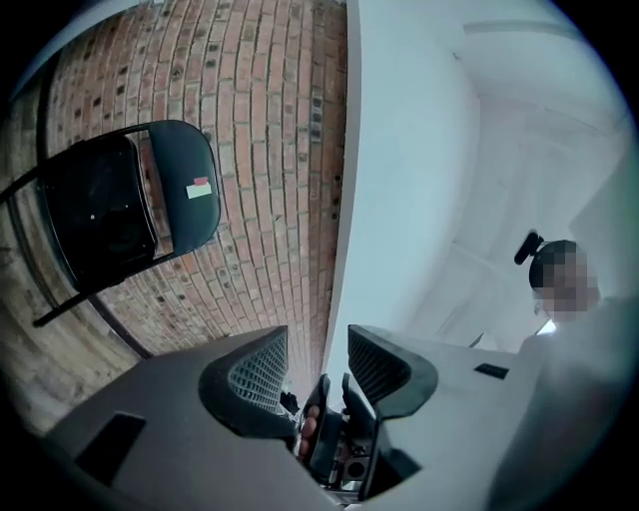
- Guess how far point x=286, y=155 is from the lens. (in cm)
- 49.9 cm
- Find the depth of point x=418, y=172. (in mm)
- 647 mm
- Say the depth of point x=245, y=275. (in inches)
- 25.6 in
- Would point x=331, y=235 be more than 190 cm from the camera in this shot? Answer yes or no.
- No
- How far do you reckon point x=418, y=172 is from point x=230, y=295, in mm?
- 1145 mm
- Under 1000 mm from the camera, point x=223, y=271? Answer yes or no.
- Yes
